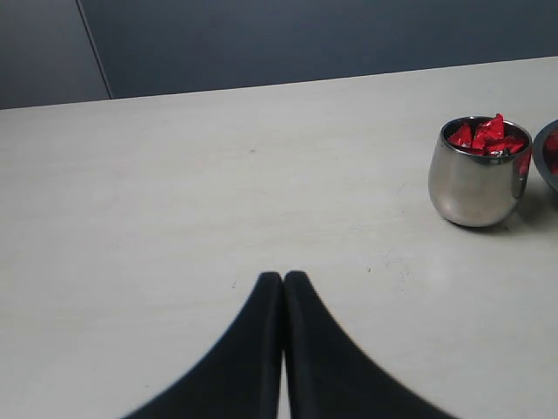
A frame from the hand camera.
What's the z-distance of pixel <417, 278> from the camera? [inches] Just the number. 13.6
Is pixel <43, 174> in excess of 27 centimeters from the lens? Yep.
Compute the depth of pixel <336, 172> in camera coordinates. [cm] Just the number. 48.3
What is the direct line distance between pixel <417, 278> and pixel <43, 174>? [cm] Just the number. 44.8
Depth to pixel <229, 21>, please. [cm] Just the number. 91.5
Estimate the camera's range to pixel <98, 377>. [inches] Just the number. 11.7
